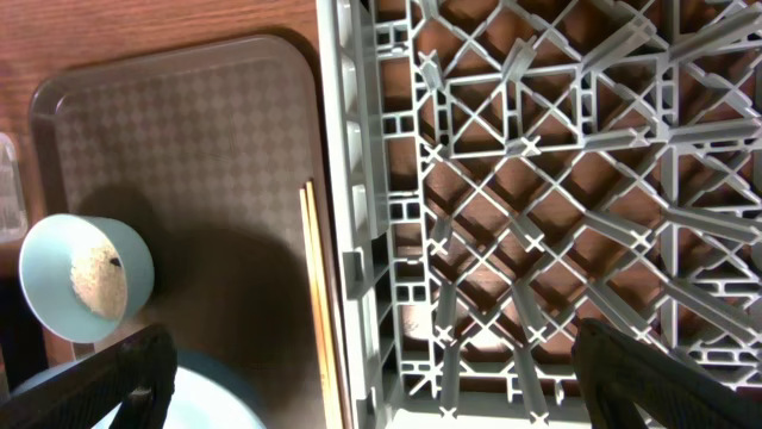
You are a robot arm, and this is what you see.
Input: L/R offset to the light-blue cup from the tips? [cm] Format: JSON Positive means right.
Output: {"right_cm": -30.2}
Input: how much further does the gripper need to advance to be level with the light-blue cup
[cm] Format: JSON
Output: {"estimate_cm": 25.0}
